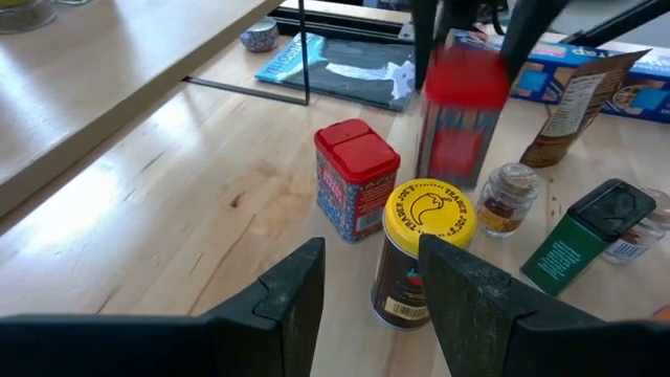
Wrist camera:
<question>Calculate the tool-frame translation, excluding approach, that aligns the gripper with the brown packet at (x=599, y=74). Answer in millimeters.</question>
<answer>right 218 mm; up 51 mm</answer>
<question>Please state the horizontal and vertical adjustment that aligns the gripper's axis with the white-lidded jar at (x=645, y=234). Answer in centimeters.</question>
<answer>right 22.7 cm; down 6.4 cm</answer>
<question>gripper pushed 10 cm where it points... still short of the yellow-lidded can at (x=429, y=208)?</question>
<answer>no</answer>
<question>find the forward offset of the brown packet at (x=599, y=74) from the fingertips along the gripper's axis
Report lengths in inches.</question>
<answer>about 8.4 in</answer>
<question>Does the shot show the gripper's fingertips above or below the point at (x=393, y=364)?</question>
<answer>above</answer>
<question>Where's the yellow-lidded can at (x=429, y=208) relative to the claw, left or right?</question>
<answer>right</answer>
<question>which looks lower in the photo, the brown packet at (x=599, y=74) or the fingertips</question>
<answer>the fingertips</answer>
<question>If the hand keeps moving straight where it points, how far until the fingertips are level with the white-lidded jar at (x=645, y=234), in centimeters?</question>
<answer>about 13.7 cm</answer>
